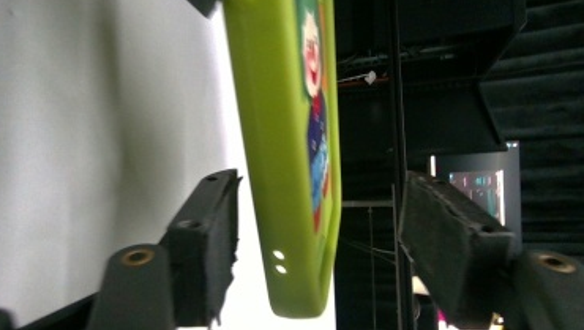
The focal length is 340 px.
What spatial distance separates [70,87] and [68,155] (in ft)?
0.070

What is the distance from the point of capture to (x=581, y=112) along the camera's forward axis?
1.933 metres

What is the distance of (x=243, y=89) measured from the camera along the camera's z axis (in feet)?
0.261

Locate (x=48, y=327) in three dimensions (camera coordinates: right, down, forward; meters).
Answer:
(-0.039, 0.026, 0.053)

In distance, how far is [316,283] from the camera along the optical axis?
0.317 feet

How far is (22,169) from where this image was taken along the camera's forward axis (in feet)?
0.298

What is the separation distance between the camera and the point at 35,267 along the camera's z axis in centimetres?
9.2

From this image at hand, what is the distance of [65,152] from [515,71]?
2.399 metres

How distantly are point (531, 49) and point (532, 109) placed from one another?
341 millimetres

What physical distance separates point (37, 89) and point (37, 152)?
0.018 metres

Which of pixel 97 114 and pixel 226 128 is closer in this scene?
pixel 97 114

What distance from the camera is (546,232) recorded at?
204.1cm

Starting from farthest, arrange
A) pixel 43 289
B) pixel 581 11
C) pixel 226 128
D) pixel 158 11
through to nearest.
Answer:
pixel 581 11 > pixel 226 128 > pixel 158 11 > pixel 43 289

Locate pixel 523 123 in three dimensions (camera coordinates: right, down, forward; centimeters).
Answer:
(135.3, -24.0, 201.5)

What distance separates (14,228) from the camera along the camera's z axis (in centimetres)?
8.8

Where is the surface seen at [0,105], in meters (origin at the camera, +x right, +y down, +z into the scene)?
(-0.075, -0.015, 0.087)

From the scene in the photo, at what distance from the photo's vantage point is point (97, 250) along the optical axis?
11.1 centimetres

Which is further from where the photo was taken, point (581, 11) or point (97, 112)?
point (581, 11)

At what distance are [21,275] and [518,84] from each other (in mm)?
2415

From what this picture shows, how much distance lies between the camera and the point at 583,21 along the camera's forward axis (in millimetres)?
1898

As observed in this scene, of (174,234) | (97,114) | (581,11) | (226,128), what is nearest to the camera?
(174,234)

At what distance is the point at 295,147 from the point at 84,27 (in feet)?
0.280
